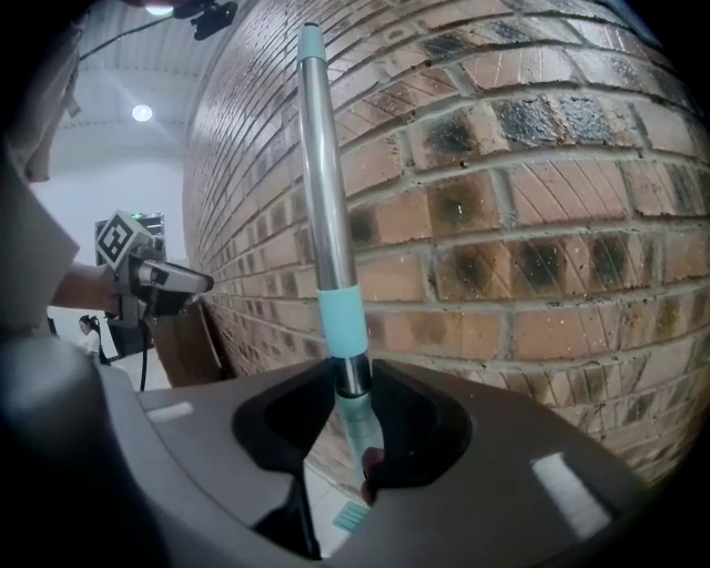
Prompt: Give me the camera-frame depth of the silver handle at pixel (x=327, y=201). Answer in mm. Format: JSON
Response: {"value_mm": 84}

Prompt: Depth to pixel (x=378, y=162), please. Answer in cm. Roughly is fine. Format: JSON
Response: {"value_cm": 15}

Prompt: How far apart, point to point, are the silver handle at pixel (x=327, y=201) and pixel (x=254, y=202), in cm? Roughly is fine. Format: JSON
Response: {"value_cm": 33}

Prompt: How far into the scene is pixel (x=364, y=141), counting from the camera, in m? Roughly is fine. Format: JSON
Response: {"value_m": 0.15}

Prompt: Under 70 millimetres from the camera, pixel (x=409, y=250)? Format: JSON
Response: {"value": false}

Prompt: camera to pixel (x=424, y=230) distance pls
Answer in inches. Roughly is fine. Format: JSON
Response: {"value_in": 6}

